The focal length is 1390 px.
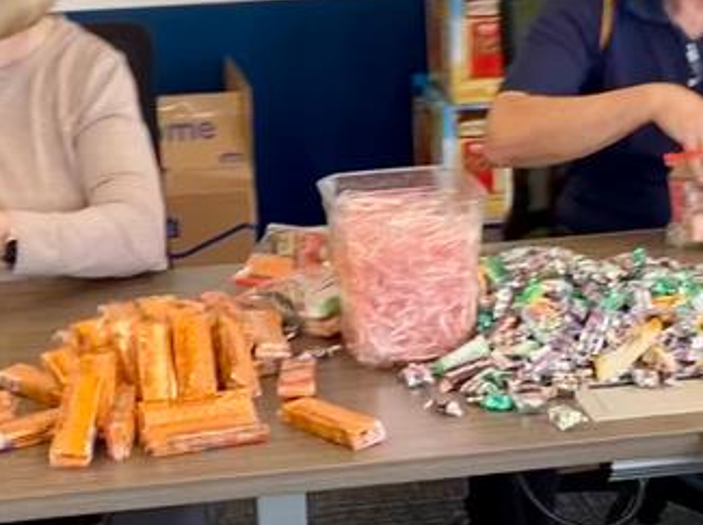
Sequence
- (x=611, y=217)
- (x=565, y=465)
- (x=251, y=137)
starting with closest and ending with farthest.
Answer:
(x=565, y=465), (x=611, y=217), (x=251, y=137)

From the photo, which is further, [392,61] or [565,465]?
[392,61]

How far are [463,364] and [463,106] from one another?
1850 millimetres

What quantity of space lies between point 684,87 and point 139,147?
76 centimetres

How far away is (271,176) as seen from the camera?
11.7ft

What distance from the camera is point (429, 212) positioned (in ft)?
4.68

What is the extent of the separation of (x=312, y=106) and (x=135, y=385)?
2.19 meters

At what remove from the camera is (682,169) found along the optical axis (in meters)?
1.73

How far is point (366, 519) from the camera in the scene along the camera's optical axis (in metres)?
2.51

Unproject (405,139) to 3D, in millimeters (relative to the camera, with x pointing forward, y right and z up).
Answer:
(3569, 139, 317)

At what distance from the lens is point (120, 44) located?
202 centimetres

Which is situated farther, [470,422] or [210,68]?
[210,68]

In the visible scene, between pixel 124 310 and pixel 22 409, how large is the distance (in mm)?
176

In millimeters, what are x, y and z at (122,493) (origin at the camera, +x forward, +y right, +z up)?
(1222, -201, -203)

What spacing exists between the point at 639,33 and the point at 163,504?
1082 millimetres

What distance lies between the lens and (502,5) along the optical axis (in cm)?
218

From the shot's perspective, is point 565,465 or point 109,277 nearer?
point 565,465

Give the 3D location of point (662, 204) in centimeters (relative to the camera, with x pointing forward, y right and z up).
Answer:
(198, 44, 8)

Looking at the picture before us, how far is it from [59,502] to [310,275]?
0.47 metres

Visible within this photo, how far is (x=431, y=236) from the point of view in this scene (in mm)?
1408

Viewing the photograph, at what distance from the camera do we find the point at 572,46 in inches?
77.5

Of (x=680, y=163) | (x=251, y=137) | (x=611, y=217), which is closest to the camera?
(x=680, y=163)

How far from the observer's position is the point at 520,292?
1.53 m
